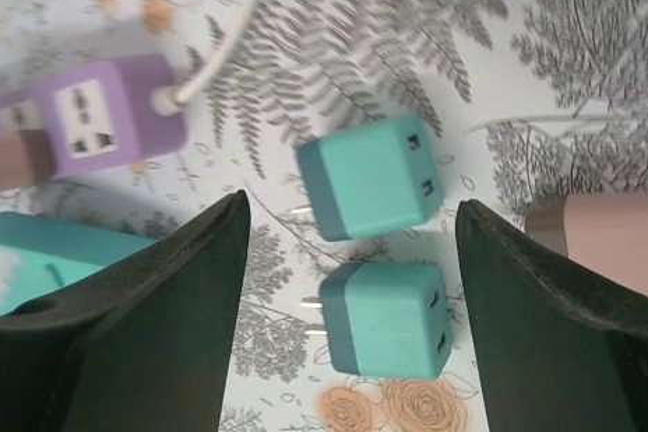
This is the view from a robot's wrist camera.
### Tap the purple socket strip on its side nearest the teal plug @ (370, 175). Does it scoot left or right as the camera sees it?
left

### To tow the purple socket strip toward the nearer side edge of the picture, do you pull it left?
yes

